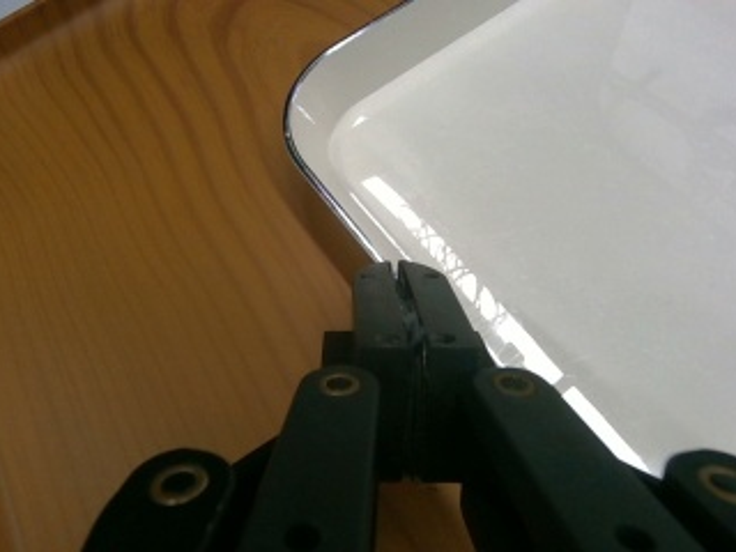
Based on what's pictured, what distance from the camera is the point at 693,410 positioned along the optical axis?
108 millimetres

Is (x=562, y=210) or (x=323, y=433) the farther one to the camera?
(x=562, y=210)

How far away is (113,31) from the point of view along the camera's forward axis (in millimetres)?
193

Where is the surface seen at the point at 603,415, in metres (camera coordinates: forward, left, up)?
(0.111, -0.052, -0.031)

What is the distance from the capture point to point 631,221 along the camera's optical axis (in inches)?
5.06

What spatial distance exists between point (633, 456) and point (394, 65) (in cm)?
12.1

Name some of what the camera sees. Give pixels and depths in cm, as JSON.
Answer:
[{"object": "tray", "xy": [97, 231], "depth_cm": 15.3}, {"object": "dish", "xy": [612, 196], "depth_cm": 13.2}]

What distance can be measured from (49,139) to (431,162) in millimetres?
135

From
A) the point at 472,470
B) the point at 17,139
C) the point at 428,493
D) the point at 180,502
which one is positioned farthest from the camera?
the point at 17,139

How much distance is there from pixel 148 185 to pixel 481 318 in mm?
111

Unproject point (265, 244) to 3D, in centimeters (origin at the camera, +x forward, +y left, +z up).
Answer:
(14.2, 2.9, 0.9)

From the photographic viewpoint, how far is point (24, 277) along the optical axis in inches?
5.87

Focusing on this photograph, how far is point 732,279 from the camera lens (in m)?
0.119

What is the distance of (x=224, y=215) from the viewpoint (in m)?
0.149

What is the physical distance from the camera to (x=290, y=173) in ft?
0.497

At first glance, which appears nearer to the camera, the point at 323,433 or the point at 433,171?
the point at 323,433

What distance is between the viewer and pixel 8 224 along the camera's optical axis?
159mm

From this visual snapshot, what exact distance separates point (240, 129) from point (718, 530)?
0.503ft
